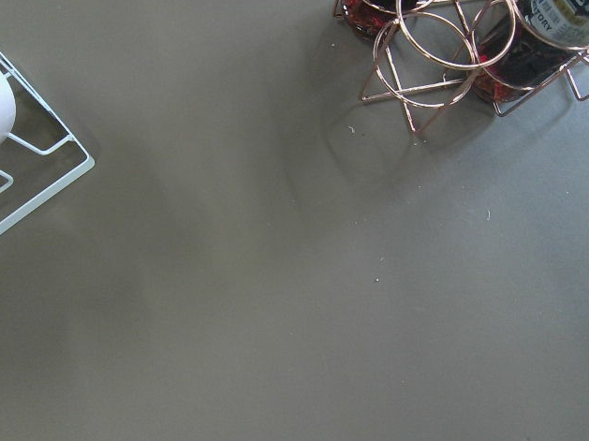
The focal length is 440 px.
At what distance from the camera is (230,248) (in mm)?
369

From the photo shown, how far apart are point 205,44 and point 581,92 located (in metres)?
0.375

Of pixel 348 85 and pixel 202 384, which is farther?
pixel 348 85

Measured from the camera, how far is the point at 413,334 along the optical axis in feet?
1.214

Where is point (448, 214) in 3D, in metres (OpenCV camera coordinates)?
(0.140, -0.005, 0.396)

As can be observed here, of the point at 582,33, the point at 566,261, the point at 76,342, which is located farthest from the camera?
the point at 566,261

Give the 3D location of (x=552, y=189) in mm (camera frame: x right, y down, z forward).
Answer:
(245, -29, 412)

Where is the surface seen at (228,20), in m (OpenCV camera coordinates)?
(-0.063, -0.189, 0.413)

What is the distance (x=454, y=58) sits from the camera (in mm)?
423

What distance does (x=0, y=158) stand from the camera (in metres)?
0.364

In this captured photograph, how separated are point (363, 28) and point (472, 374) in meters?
0.325

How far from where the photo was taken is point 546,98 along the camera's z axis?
43.2cm

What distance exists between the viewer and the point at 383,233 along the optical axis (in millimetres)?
386

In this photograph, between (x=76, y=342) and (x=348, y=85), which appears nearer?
(x=76, y=342)

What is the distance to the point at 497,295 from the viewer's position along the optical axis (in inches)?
15.15

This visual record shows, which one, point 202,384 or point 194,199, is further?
point 194,199

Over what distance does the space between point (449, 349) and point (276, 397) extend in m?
0.152

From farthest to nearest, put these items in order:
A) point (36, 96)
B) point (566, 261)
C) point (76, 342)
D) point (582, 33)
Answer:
point (566, 261), point (36, 96), point (76, 342), point (582, 33)

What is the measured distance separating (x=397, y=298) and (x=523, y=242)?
132 millimetres

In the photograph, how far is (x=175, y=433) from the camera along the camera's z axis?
1.101ft

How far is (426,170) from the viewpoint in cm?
40.2

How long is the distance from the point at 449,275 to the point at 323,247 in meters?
0.115

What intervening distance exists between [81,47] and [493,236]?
41.0 centimetres
